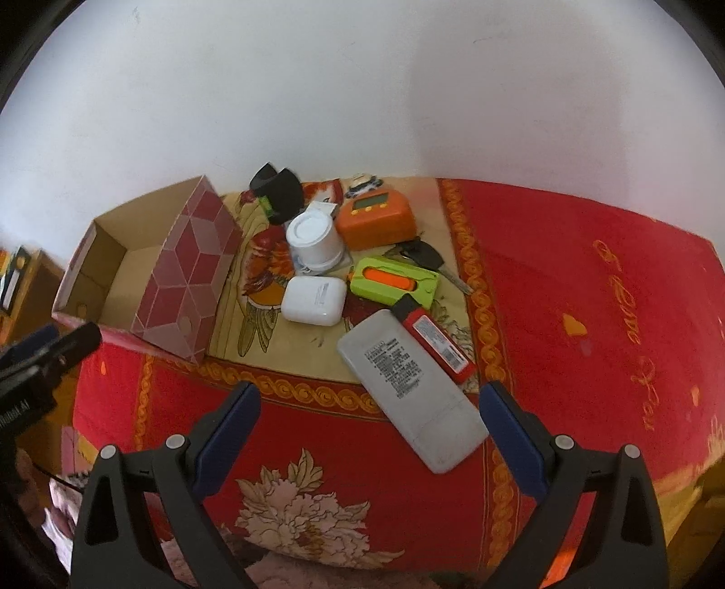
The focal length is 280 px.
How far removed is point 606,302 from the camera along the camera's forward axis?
0.22 m

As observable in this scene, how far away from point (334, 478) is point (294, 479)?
0.113ft

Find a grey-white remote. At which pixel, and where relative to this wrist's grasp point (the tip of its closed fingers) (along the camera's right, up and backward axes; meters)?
[408,389], offset (0.029, -0.031, -0.082)

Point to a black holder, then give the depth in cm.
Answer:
(278, 190), 27.6 cm

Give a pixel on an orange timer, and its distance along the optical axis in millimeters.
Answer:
(376,217), 240 millimeters

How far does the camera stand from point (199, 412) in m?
0.23

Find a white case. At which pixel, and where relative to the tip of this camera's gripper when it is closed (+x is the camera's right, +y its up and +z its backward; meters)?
(315, 300), offset (-0.048, 0.040, -0.114)

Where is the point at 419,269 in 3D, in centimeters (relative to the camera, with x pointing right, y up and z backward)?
(4.5, 3.0, -24.9)

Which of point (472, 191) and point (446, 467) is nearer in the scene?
point (446, 467)

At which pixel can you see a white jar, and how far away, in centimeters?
(312, 240), 23.4 centimeters

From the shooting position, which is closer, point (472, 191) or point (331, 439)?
point (331, 439)

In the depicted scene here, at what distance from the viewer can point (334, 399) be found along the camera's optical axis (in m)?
0.23

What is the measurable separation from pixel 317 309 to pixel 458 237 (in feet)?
0.52

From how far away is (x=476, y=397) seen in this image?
0.21 m

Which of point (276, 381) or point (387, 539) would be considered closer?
point (387, 539)

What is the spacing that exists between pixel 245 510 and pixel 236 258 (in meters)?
0.27

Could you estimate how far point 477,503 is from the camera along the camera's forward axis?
0.564 feet

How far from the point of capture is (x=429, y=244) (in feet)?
0.88

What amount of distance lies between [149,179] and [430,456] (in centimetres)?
51.5

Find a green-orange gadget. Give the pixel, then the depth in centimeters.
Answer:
[394,283], 24.5 centimeters

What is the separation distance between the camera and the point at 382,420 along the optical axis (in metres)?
0.21

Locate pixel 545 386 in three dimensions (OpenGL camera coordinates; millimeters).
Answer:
(156, -73, -205)

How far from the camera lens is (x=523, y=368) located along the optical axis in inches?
8.42
